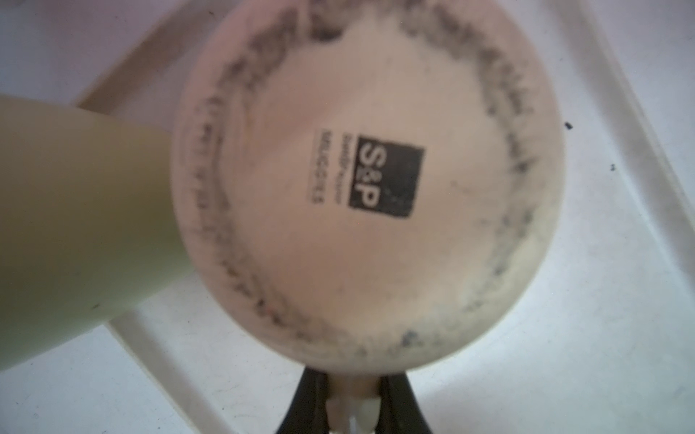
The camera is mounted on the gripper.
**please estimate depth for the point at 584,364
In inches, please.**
5.3

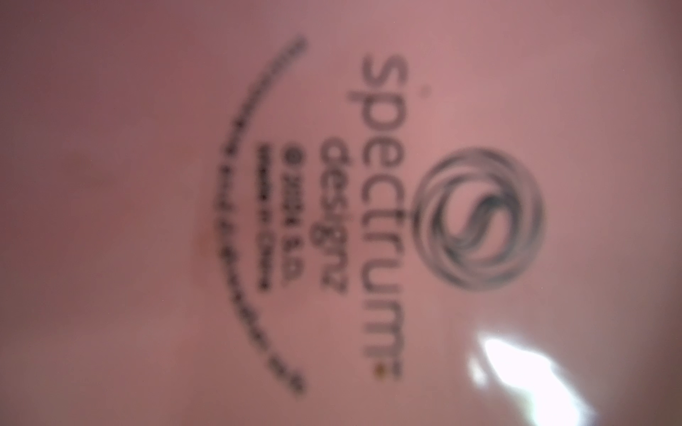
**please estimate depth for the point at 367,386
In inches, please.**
3.5

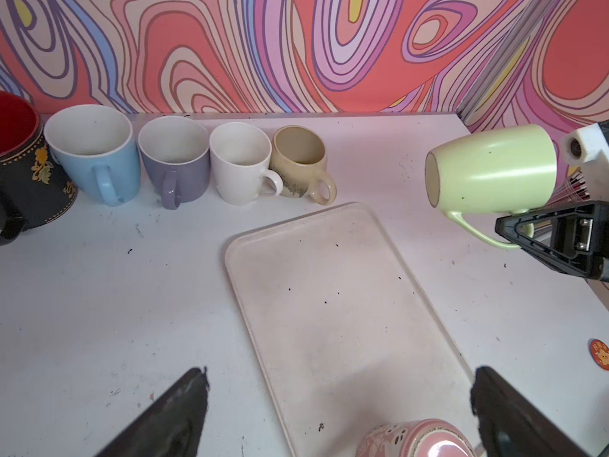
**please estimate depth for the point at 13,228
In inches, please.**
14.8

